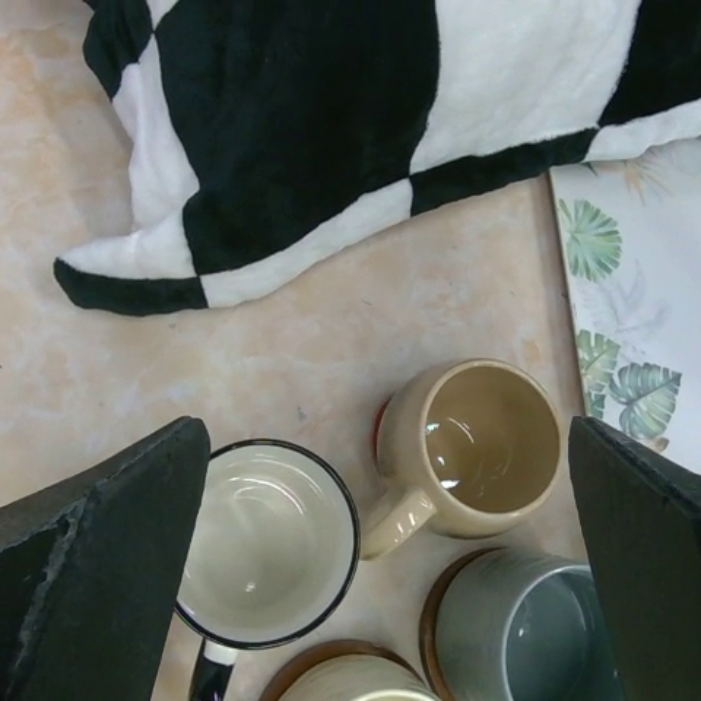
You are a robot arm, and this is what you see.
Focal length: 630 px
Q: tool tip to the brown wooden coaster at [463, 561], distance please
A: 278 millimetres
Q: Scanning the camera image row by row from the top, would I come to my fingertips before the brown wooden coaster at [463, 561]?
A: yes
